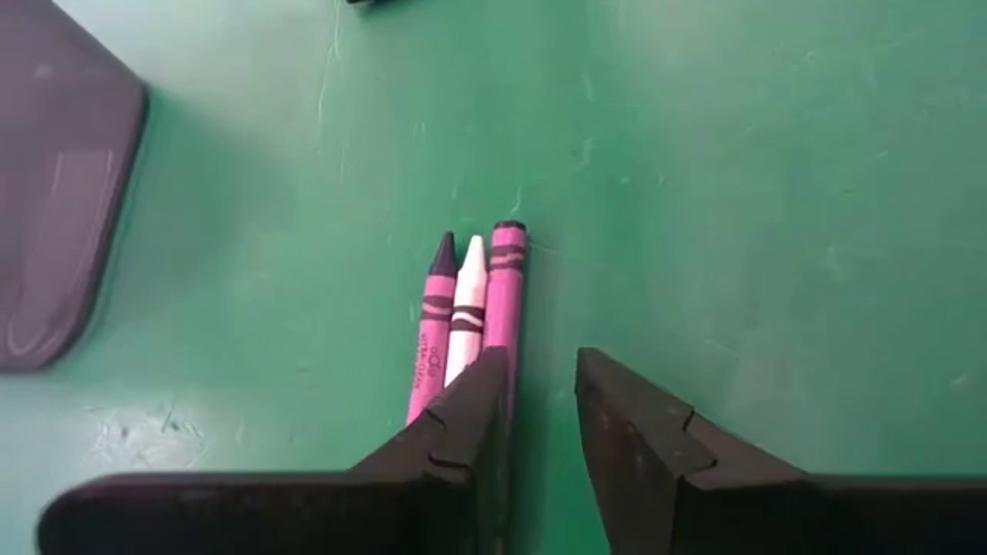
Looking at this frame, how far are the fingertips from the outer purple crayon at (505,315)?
approximately 19 millimetres
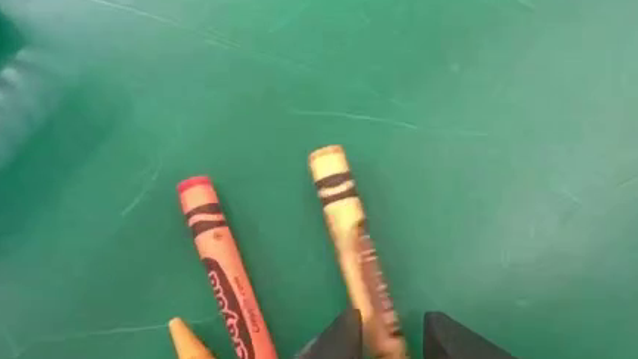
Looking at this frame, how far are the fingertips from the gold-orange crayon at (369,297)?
approximately 10 millimetres
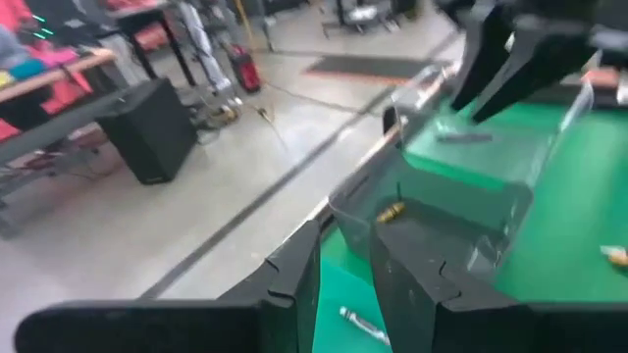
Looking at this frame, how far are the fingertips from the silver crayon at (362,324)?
approximately 264 millimetres
